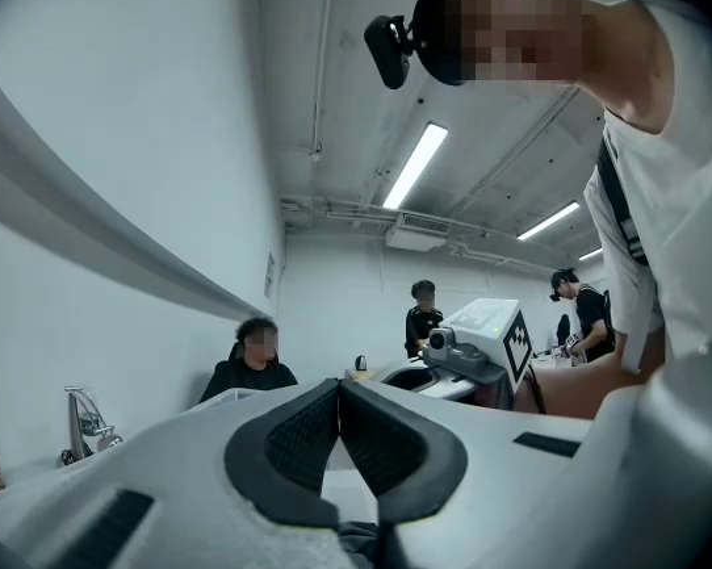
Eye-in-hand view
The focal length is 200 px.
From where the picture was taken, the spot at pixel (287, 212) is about 2.91 meters away.
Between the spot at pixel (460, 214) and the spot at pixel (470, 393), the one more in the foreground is the spot at pixel (470, 393).
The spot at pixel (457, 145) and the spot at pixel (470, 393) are 2.89 meters apart.
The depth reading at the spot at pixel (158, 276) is 0.68 meters.
